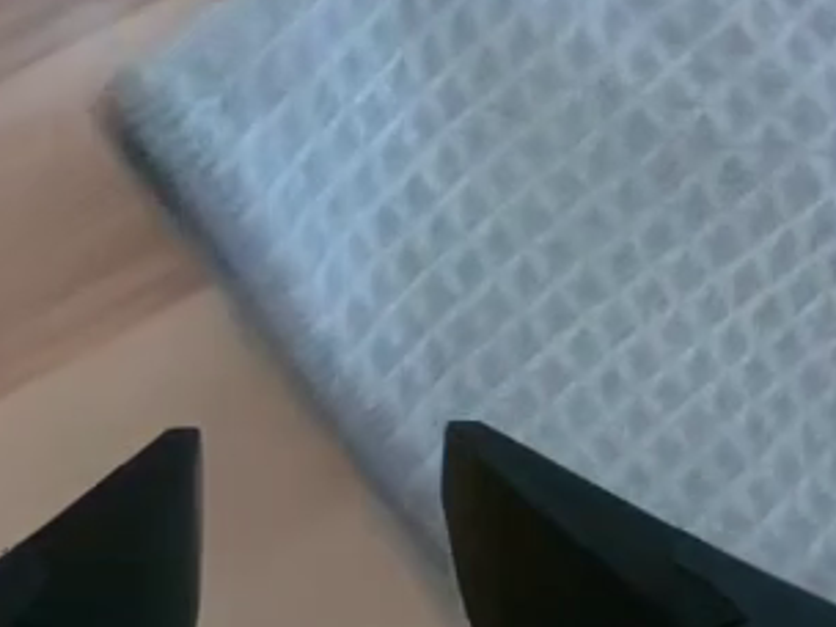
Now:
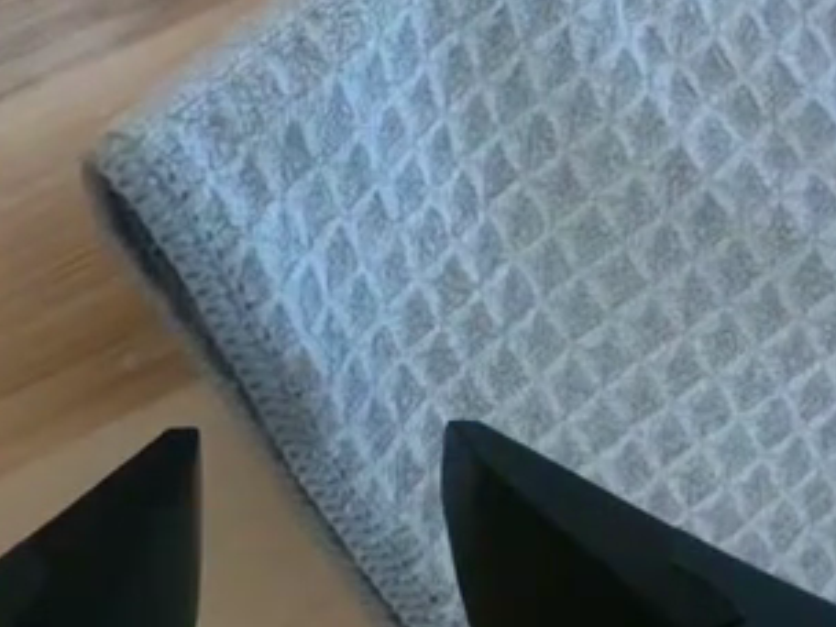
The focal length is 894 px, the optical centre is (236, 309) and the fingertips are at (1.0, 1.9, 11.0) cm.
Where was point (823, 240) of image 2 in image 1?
[744, 143]
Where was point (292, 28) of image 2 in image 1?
out of view
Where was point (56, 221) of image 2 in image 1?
[86, 155]
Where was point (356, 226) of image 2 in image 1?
[327, 147]
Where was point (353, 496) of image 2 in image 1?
[335, 372]
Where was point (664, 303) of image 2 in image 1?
[604, 205]
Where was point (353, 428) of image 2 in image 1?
[337, 316]
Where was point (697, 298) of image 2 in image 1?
[633, 199]
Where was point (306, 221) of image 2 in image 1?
[282, 144]
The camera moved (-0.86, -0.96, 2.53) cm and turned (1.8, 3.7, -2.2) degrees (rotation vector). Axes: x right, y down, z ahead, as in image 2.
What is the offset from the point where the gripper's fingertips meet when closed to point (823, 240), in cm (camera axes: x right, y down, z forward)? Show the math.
In image 1: (744, 143)
Lens distortion: small
Without the rotation = (744, 143) rotated by (-1.8, -3.7, 2.2) degrees = (673, 195)
Shift in x = 673 - 823 = -150 px
Pixels from centre = 673 - 236 = 437 px
Depth = (focal length * move right - pixels from centre * move ahead) / shift = (894 * (-0.86) - 437 * 2.53) / (-150) = (-768.84 - 1105.61) / (-150) = -1874.45 / (-150) = 12.5 cm
Right of the camera = (x - centre x) * depth / focal length = (823 - 236) * 12.5 / 894 = 8.2 cm
Down from the camera = (y - centre y) * depth / focal length = (240 - 309) * 12.5 / 894 = -1.0 cm
Offset = (right, down, depth) - fingertips = (8.2, -1.0, 12.5) - (1.0, 1.9, 11.0) = (7.2, -2.9, 1.5) cm
Is that point where the fingertips would close? no
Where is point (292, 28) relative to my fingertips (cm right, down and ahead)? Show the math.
In image 1: out of view, so can't triangulate
Depth ~ 10.8 cm
Right of the camera = (x - centre x) * depth / focal length = (292 - 236) * 10.8 / 894 = 0.7 cm
Down from the camera = (y - centre y) * depth / focal length = (28 - 309) * 10.8 / 894 = -3.4 cm
Offset = (right, down, depth) - fingertips = (0.7, -3.4, 10.8) - (1.0, 1.9, 11.0) = (-0.3, -5.3, -0.2) cm
Is that point where the fingertips would close? no
